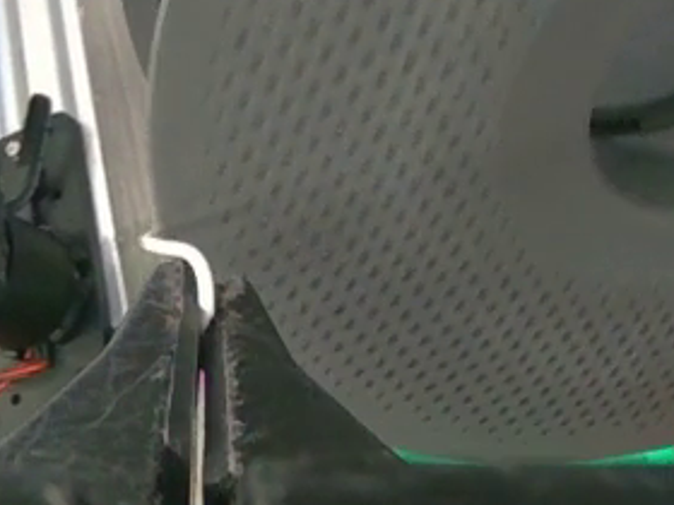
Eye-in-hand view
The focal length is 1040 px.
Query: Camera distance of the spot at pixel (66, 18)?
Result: 58.6 centimeters
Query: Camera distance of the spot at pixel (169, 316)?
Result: 12.0 centimeters
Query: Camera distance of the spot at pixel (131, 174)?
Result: 54.0 centimeters
